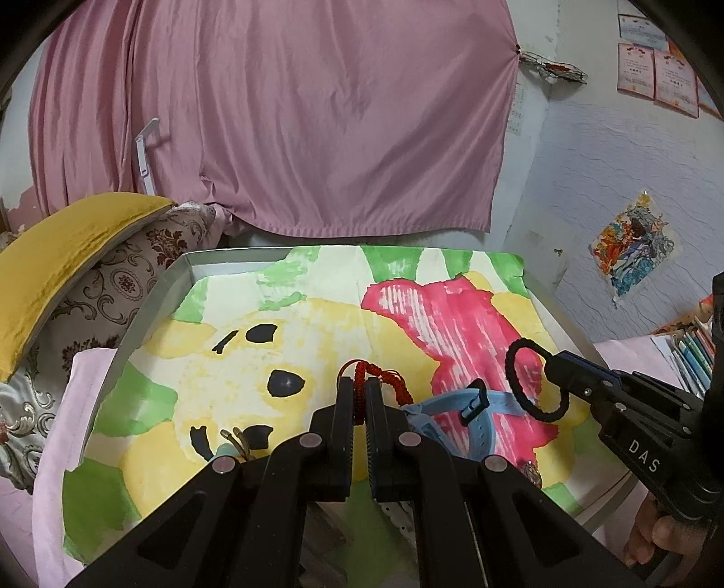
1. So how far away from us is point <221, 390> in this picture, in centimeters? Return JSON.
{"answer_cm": 15.1}
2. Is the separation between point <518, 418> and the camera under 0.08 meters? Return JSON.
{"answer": false}
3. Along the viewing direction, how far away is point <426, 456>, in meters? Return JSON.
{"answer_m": 0.070}
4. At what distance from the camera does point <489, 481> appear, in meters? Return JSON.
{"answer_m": 0.058}
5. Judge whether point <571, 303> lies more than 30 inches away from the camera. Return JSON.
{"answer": true}
